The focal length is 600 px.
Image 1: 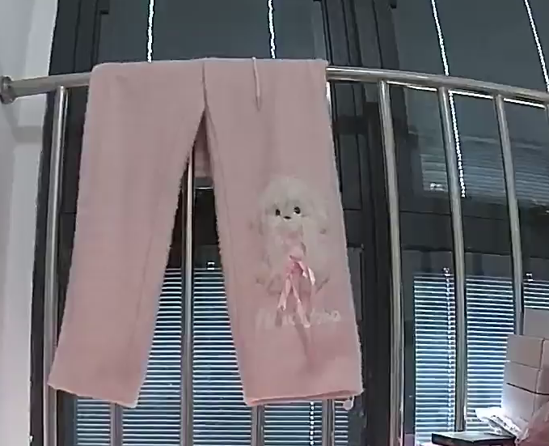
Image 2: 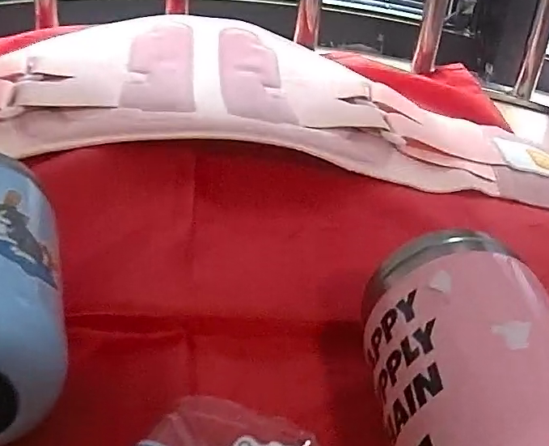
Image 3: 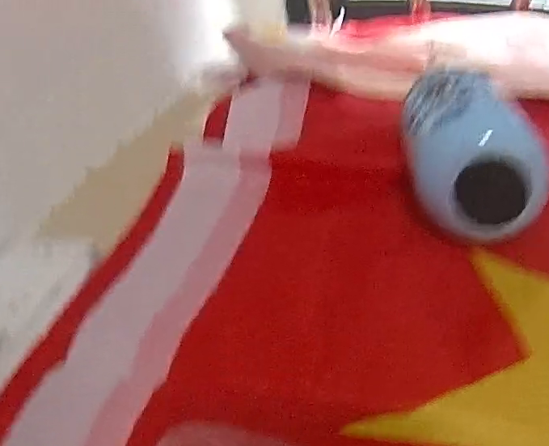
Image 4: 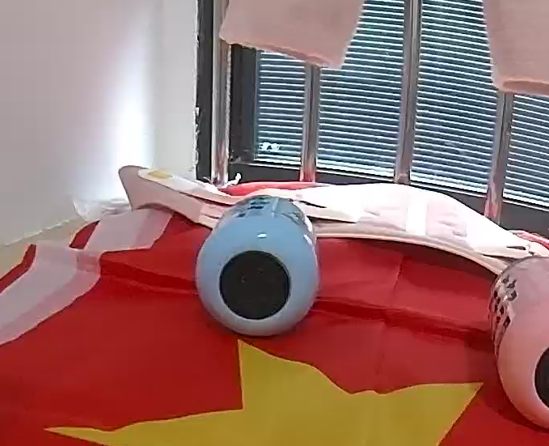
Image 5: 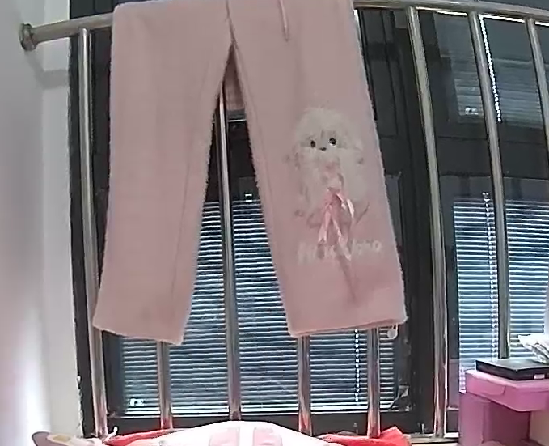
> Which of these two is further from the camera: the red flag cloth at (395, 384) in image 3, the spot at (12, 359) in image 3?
spot at (12, 359) in image 3
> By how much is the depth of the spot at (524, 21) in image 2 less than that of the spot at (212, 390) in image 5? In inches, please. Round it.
19
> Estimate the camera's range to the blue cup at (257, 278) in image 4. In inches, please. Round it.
15
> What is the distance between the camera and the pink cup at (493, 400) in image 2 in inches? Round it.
7
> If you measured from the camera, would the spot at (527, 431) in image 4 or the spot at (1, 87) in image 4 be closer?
spot at (527, 431) in image 4
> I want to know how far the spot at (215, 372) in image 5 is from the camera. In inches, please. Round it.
44
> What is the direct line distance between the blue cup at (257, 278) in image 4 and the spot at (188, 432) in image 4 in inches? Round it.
5
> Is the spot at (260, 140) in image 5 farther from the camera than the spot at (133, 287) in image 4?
Yes.
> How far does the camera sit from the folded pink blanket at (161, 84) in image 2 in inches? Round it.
17
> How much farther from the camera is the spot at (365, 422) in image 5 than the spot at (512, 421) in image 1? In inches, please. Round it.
7
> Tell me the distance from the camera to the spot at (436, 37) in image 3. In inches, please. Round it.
24
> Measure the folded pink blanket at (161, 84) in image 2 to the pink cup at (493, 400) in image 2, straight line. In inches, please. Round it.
14
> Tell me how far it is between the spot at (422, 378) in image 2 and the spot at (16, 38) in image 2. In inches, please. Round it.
19
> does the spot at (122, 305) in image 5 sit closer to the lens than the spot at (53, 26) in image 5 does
Yes.
